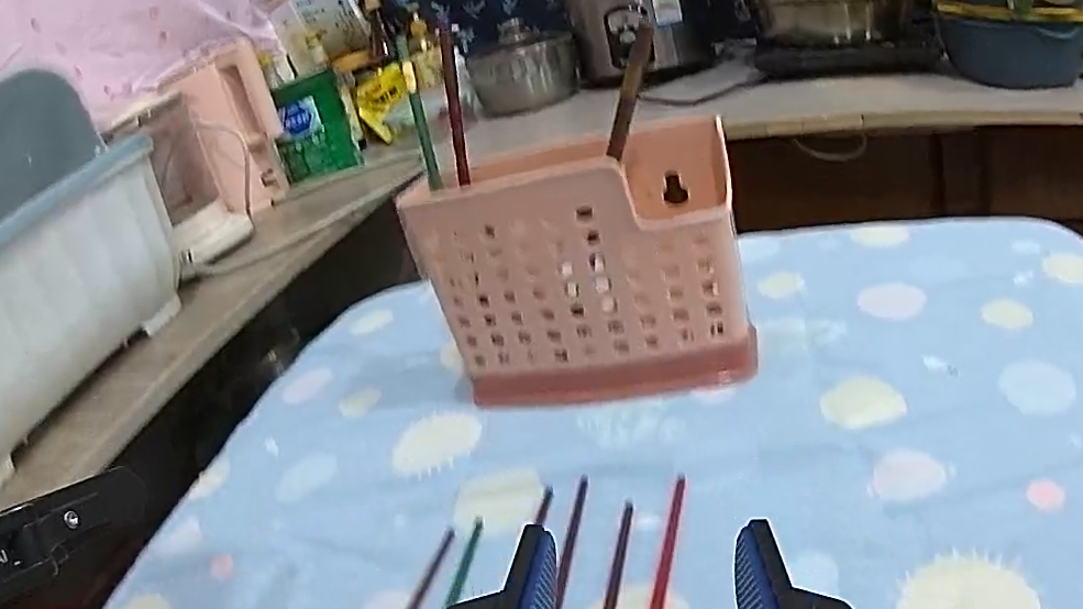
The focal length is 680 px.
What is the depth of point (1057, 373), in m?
0.339
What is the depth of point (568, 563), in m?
0.310
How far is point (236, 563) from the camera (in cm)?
35.3
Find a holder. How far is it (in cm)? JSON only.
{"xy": [586, 277], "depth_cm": 37.1}
